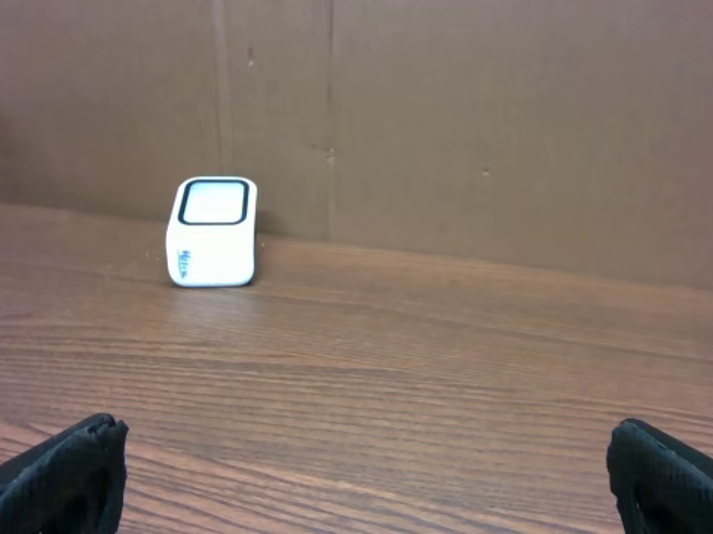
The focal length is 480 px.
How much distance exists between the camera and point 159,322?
46.5 cm

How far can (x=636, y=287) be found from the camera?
57.0cm

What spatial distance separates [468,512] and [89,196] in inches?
26.76

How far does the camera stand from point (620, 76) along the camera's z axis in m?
0.499

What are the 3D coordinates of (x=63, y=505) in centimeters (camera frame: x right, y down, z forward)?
(-4.7, 3.9, 8.0)

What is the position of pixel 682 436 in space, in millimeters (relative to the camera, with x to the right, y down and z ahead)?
(246, 128, 349)

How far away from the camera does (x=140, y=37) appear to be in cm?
60.7

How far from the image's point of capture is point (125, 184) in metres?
0.698

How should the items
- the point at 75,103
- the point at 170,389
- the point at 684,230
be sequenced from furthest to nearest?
the point at 75,103, the point at 684,230, the point at 170,389

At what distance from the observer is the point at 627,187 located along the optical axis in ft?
1.778

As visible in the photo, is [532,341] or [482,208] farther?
[482,208]

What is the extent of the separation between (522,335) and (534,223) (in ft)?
0.591

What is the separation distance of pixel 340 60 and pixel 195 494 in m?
0.470

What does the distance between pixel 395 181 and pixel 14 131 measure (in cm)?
55.8

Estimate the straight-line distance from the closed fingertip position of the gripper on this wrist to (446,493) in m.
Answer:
0.239

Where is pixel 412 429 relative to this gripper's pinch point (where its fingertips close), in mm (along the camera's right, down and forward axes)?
(37, 84, 255)

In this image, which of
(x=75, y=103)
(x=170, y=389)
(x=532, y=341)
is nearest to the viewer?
(x=170, y=389)

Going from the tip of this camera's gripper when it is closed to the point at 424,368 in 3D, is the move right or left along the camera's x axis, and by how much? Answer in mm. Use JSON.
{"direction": "right", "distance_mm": 54}

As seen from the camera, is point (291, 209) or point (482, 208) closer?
point (482, 208)

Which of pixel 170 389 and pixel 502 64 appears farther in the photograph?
pixel 502 64

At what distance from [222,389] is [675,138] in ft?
1.738

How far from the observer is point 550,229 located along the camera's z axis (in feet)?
1.911

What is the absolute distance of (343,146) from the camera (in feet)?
1.971

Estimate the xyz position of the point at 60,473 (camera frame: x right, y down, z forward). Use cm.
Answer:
(-4.7, 3.3, 7.8)

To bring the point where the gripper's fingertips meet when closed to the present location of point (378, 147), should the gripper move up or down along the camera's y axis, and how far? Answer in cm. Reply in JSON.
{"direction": "up", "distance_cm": 18.2}

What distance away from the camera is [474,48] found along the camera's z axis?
1.714 feet

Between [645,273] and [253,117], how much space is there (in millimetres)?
528
